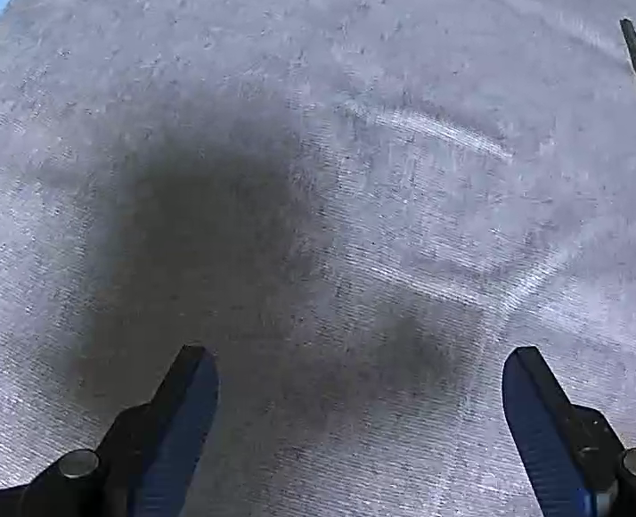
### From the camera, how far is the grey tablecloth at (268, 33)?
(a) 75.3 centimetres
(b) 41.2 centimetres
(c) 22.6 centimetres
(d) 12.4 centimetres
(c) 22.6 centimetres

### How far is point (463, 242) to point (306, 222)?
(a) 3.2 centimetres
(b) 22.3 centimetres
(c) 6.1 centimetres
(d) 11.7 centimetres
(c) 6.1 centimetres

### Please report the distance between the lens and point (101, 95).
(a) 6.0 centimetres
(b) 3.3 centimetres
(c) 11.0 centimetres
(d) 20.0 centimetres
(d) 20.0 centimetres

### How far does point (201, 258) lie from the point of view of this shot?
(a) 45.0 centimetres
(b) 18.6 centimetres
(c) 28.9 centimetres
(d) 11.9 centimetres
(b) 18.6 centimetres

### Quick one: depth of point (504, 228)?
(a) 21.3 centimetres
(b) 10.7 centimetres
(c) 42.2 centimetres
(d) 5.4 centimetres
(a) 21.3 centimetres

### Judging from the image, how far is point (447, 194) from point (101, 95)?
(a) 10.0 centimetres
(b) 20.8 centimetres
(c) 14.4 centimetres
(c) 14.4 centimetres

### Compute the depth of point (463, 242) in camera coordinates.
(a) 20.7 centimetres
(b) 33.4 centimetres
(a) 20.7 centimetres

